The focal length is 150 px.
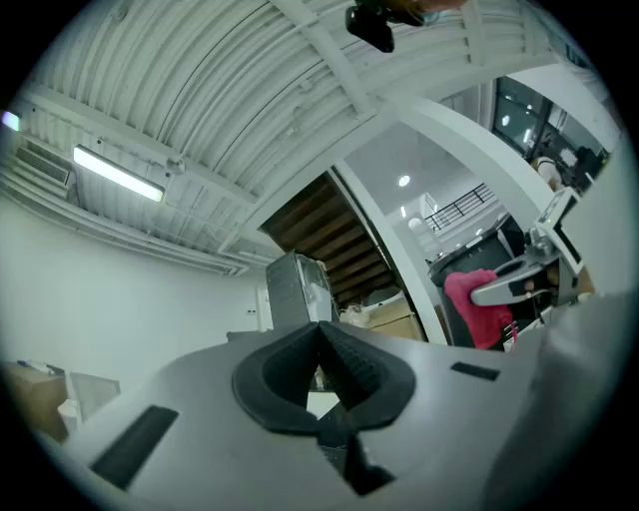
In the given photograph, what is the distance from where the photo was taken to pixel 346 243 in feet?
7.202

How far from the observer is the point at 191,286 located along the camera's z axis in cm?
205.5

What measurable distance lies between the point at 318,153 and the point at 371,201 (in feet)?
2.581

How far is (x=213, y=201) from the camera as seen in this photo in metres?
1.716

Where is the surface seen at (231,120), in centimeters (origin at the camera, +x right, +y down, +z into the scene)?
(-81.8, -125.2, 105.5)

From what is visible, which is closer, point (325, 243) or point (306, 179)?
point (306, 179)

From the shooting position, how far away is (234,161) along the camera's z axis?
141.6cm

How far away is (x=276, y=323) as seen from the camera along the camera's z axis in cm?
139.9

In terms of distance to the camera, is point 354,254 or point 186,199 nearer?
point 186,199

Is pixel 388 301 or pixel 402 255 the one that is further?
pixel 388 301

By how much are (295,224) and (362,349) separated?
2.252 meters

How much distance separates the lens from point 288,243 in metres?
2.340

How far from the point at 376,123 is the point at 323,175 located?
0.853 metres

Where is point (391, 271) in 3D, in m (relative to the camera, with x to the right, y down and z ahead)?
(1.328, 0.375, 2.498)

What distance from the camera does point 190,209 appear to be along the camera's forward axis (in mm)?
1672

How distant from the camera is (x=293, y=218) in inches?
83.61

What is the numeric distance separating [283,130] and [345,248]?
1785 millimetres
